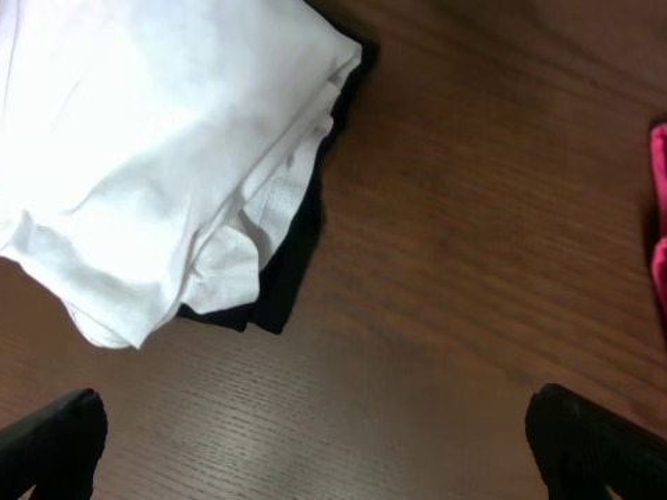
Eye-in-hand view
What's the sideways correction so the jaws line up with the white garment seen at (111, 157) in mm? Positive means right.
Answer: -100
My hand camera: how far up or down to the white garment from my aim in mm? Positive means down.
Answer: -16
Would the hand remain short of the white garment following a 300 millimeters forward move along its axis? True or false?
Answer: false
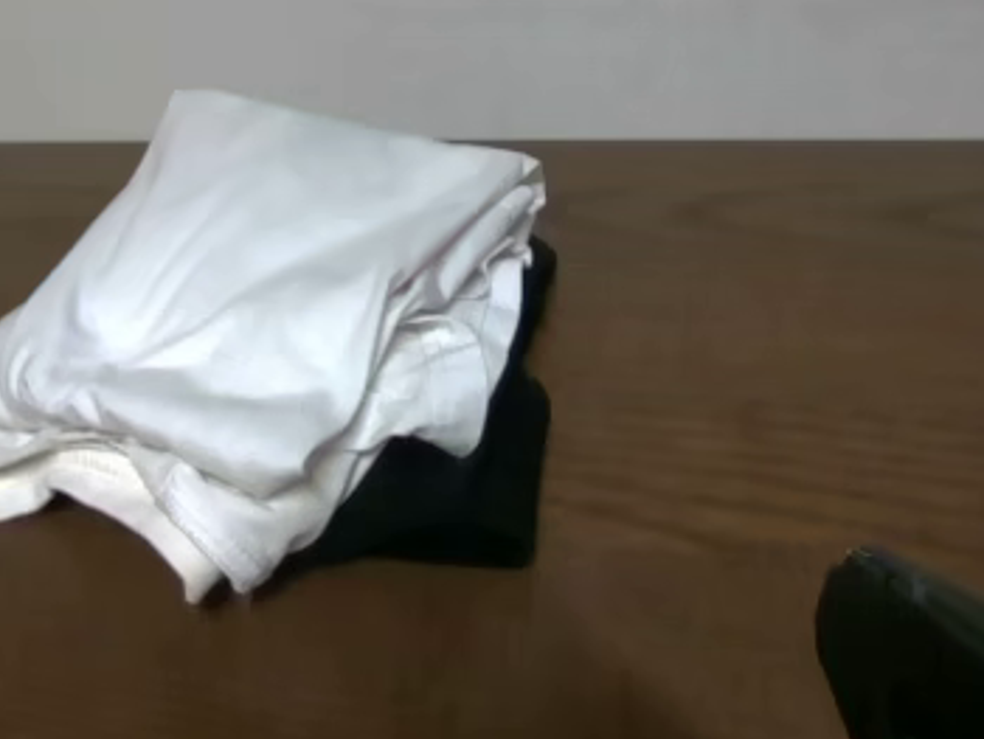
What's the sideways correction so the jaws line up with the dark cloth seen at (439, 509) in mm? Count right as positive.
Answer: 14
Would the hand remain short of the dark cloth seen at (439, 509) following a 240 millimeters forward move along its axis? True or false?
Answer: false
